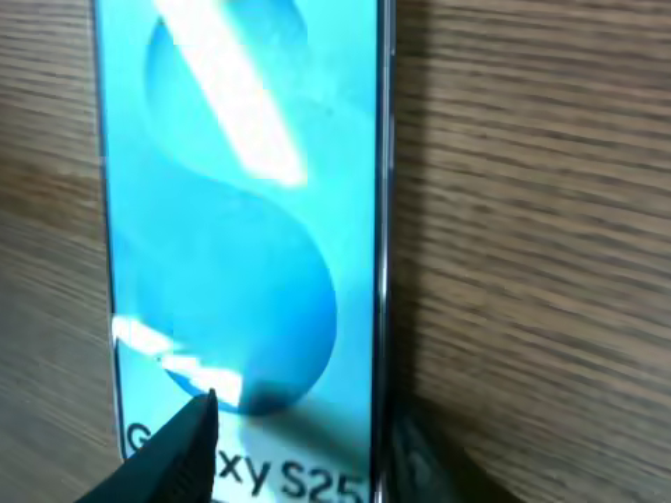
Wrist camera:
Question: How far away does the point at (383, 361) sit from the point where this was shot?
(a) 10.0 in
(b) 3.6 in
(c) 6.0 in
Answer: (b)

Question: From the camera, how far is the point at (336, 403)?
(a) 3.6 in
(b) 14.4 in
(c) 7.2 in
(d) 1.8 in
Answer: (a)

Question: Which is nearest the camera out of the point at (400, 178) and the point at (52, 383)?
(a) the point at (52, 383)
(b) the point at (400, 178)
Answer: (b)

